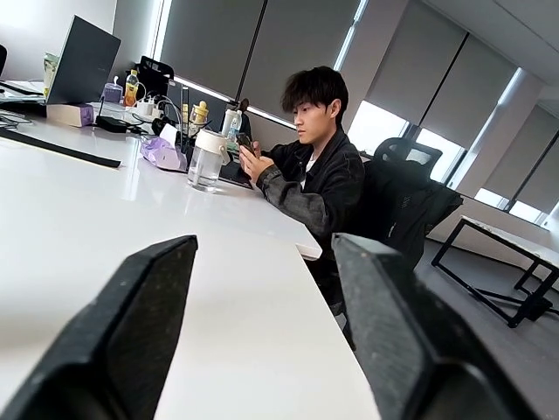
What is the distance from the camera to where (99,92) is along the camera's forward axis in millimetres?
910

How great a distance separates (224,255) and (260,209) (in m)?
0.280

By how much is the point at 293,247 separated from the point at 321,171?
0.379 metres

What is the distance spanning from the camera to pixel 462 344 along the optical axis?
0.171ft

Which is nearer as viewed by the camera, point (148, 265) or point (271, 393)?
point (148, 265)

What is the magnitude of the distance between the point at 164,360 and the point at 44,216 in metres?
0.389

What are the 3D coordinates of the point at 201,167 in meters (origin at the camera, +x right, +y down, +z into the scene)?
(-0.183, -0.144, 0.664)

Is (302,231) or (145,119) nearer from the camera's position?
(302,231)

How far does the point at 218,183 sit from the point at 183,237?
2.265ft

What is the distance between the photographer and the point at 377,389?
70 mm

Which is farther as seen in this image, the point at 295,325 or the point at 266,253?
the point at 266,253

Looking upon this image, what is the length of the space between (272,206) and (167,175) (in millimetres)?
284

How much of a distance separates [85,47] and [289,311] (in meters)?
0.879

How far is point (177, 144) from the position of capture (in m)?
0.728

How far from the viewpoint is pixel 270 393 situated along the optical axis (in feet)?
0.795

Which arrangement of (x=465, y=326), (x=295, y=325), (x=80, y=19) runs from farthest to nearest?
(x=80, y=19)
(x=295, y=325)
(x=465, y=326)

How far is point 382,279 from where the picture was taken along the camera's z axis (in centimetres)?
6.6

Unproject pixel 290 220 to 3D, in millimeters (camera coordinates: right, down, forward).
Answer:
(41, -13, 689)

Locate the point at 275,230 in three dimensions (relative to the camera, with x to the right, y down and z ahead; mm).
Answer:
(2, 12, 586)

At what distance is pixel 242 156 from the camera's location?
0.788 meters

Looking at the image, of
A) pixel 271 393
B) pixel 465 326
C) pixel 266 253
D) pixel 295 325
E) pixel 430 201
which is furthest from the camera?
pixel 430 201

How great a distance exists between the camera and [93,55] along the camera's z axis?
2.547 feet

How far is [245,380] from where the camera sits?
0.807ft
